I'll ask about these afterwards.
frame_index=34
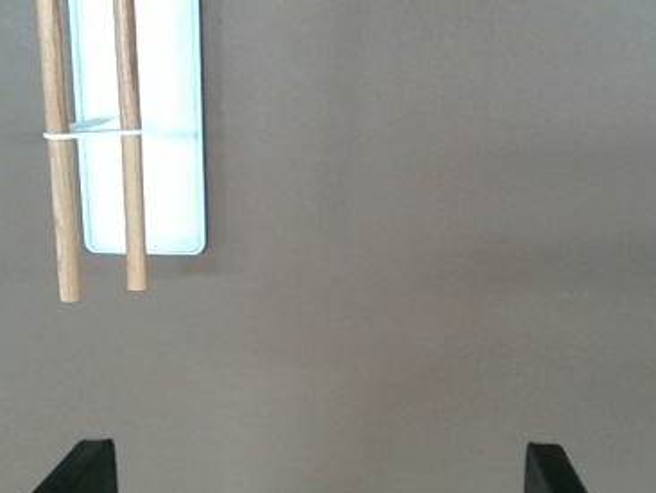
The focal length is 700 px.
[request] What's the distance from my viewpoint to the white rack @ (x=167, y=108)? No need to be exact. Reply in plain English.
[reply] Depth: 0.60 meters.
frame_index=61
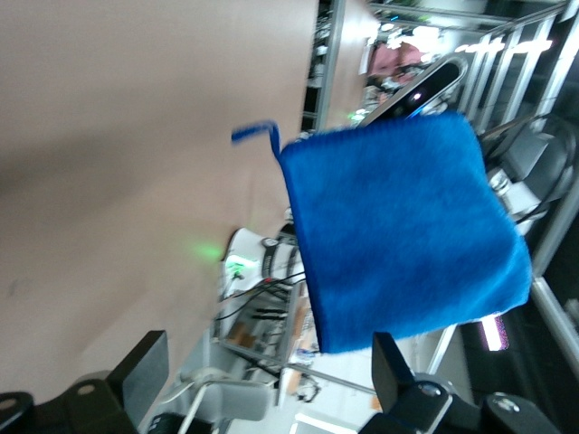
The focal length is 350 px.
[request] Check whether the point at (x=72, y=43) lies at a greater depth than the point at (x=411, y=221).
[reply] Yes.
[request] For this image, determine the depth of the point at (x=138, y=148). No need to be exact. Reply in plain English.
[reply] Depth: 0.57 meters.
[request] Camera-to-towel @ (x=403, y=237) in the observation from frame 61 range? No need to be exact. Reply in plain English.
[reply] About 0.21 meters from the camera.
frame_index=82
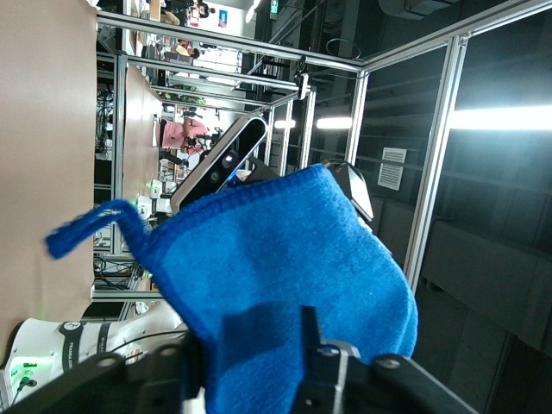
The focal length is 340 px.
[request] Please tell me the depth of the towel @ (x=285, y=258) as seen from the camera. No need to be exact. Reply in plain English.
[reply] The camera is 0.14 meters from the towel @ (x=285, y=258).
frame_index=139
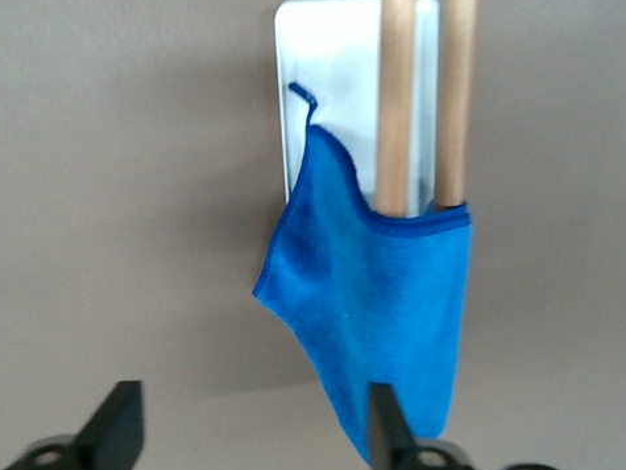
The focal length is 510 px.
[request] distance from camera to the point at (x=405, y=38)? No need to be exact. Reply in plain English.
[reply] Approximately 0.21 meters.
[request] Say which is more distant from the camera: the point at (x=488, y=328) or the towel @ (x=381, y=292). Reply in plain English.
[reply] The point at (x=488, y=328) is the farther one.
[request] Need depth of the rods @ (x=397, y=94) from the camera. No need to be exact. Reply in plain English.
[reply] Estimated at 0.22 meters.
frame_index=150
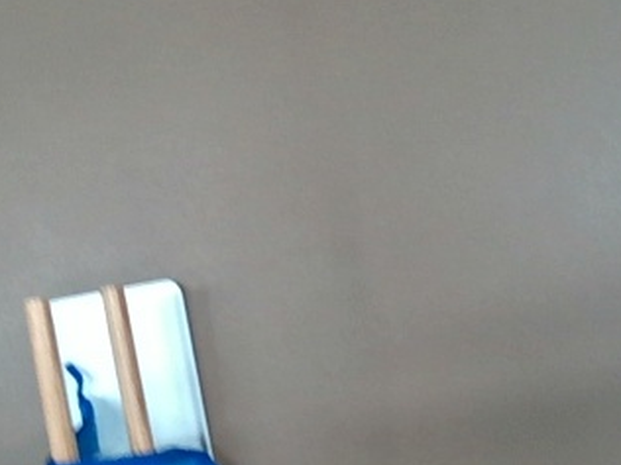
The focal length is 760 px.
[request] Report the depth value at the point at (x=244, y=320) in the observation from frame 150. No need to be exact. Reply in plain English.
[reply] About 0.58 meters.
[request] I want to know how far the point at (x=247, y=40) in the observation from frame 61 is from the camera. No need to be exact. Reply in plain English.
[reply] The point at (x=247, y=40) in the observation from frame 61 sits about 0.88 meters away.
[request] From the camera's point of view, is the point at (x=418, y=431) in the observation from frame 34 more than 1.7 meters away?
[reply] No.
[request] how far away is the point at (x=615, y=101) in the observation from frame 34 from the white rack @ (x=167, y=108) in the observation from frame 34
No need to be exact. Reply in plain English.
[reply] ~0.38 meters
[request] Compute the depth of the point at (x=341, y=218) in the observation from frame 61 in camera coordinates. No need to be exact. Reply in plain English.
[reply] It's about 0.22 meters away.
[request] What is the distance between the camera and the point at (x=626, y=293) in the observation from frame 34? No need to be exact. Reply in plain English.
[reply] Looks like 0.62 meters.
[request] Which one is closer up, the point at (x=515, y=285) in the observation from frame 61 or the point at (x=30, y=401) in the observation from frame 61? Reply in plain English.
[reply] the point at (x=30, y=401) in the observation from frame 61
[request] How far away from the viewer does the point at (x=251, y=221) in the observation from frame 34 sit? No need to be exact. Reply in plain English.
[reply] Depth: 0.62 meters.
